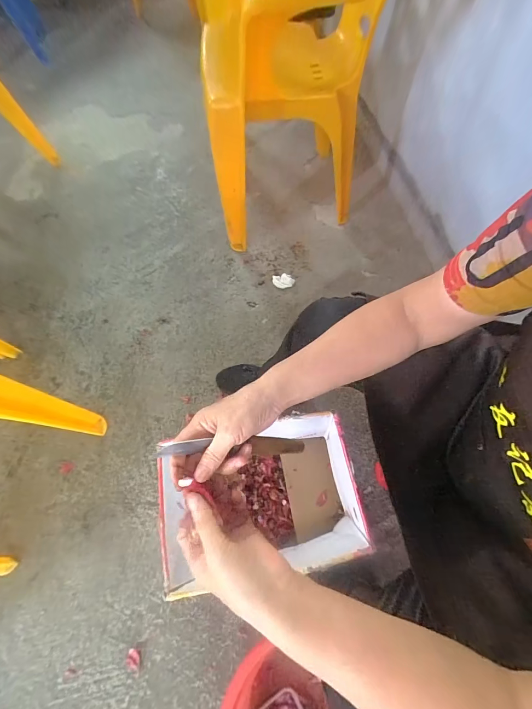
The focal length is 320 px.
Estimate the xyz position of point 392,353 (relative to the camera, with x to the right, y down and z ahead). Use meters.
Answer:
(0.152, -0.001, 0.381)

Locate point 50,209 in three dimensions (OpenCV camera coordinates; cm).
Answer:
(-80.3, -54.2, 118.5)

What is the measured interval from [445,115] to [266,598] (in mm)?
1022

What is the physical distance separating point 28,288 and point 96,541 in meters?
0.827

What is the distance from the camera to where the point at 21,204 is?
131.6 centimetres

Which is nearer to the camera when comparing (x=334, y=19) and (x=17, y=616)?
(x=17, y=616)

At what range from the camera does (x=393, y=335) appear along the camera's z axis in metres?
0.370

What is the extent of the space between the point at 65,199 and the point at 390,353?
1.443m

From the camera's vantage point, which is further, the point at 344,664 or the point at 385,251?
the point at 385,251

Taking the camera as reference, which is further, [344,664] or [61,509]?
[61,509]

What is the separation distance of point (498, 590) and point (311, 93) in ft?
3.118

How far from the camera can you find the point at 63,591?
27.98 inches

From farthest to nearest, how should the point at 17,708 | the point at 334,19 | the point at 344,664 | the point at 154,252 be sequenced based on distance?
the point at 154,252 > the point at 334,19 > the point at 17,708 > the point at 344,664

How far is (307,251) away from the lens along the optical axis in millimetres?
1044

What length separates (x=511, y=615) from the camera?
0.332 metres

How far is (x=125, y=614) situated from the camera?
0.690 metres

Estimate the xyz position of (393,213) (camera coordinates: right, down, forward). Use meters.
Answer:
(0.451, -0.499, 1.126)

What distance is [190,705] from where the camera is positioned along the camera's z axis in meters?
0.623

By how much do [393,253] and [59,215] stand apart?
3.996 ft

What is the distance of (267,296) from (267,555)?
0.792 m

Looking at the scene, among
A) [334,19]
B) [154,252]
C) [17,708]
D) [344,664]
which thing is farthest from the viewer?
[154,252]

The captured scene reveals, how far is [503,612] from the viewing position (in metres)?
0.335

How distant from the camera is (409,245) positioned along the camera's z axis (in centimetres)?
102.8
